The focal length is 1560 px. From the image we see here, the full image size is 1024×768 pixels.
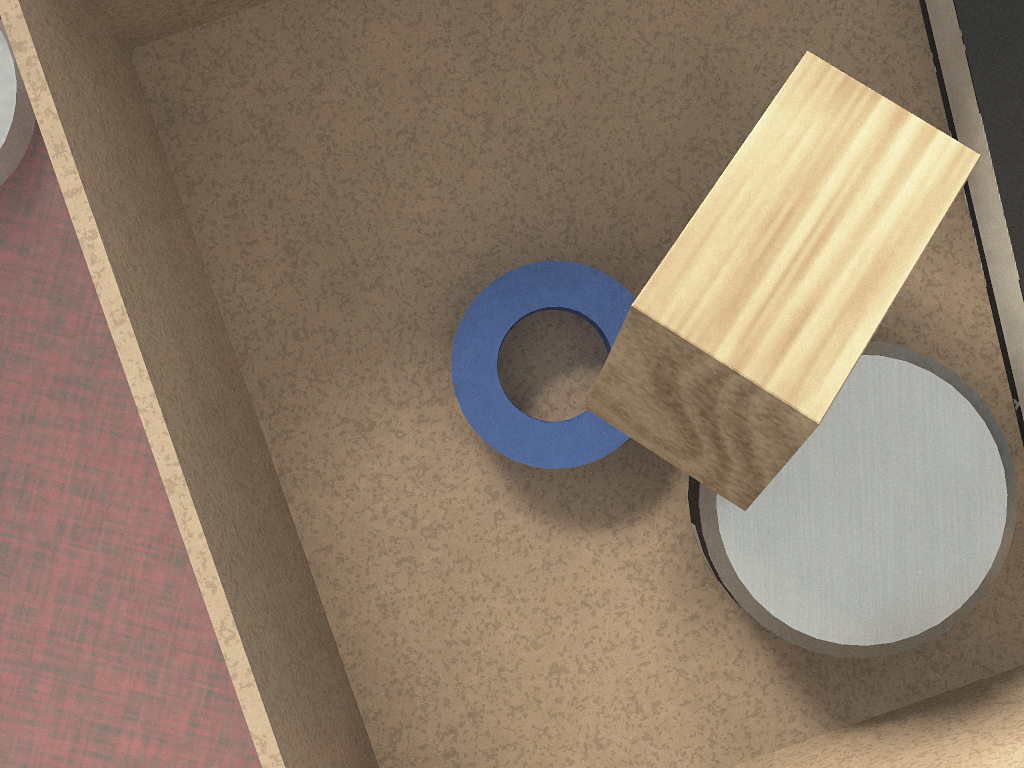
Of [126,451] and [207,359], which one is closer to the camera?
[207,359]

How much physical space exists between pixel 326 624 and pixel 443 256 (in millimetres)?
110

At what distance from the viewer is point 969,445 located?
0.413 meters

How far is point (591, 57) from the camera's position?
17.63 inches

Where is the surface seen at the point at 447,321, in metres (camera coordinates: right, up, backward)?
(-0.018, 0.018, -0.448)

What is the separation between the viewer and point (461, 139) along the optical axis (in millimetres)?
448

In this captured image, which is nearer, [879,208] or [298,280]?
[879,208]

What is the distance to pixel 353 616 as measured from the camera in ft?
1.469

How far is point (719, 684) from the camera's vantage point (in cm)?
44.8

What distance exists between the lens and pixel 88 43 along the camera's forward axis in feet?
1.282

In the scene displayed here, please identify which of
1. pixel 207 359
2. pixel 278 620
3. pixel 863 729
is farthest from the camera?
pixel 863 729

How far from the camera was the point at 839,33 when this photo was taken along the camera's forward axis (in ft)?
1.469

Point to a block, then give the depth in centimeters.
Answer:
(779, 281), 34.9 centimeters

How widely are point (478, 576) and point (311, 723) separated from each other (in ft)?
0.286

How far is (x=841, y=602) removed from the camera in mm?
413

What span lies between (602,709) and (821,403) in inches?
5.78

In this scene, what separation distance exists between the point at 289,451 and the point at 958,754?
199mm

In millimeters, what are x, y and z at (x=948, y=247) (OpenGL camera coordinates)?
(125, 39, -448)
